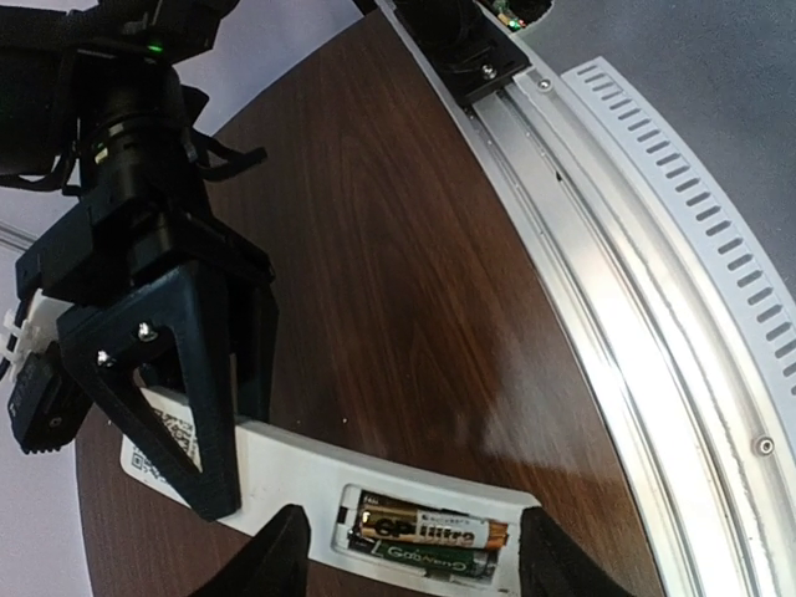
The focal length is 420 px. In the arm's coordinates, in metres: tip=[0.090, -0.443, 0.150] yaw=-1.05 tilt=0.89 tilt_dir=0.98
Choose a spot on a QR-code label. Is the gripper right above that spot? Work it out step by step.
QR-code label: pixel (180, 429)
Spot straight below the gripper: (442, 518)
Error right in the image ≈ -0.078 m
Error up in the image ≈ 0.021 m
Image right, in the arm's axes = (cos(yaw), sin(yaw)) = (cos(-1.05), sin(-1.05)) = (0.498, -0.867)
Image up, in the arm's axes = (-sin(yaw), cos(yaw)) = (0.867, 0.498)
Move = error right * image right + error up * image up = -0.078 * (0.498, -0.867) + 0.021 * (0.867, 0.498) = (-0.021, 0.078) m
New position = tip + move = (0.090, -0.443) + (-0.021, 0.078) = (0.069, -0.365) m
Length of the move = sqrt((-0.021)^2 + 0.078^2) = 0.081 m
Lined up (within 0.02 m)? 0.081 >= 0.02, so no
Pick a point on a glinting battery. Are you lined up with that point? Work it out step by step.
Glinting battery: pixel (463, 562)
Spot straight below the gripper: (442, 518)
Error right in the image ≈ 0.005 m
Error up in the image ≈ -0.014 m
Image right, in the arm's axes = (cos(yaw), sin(yaw)) = (cos(-1.05), sin(-1.05)) = (0.498, -0.867)
Image up, in the arm's axes = (-sin(yaw), cos(yaw)) = (0.867, 0.498)
Move = error right * image right + error up * image up = 0.005 * (0.498, -0.867) + (-0.014) * (0.867, 0.498) = (-0.010, -0.011) m
New position = tip + move = (0.090, -0.443) + (-0.010, -0.011) = (0.080, -0.454) m
Length of the move = sqrt((-0.010)^2 + (-0.011)^2) = 0.015 m
Lined up (within 0.02 m)? 0.015 < 0.02, so yes
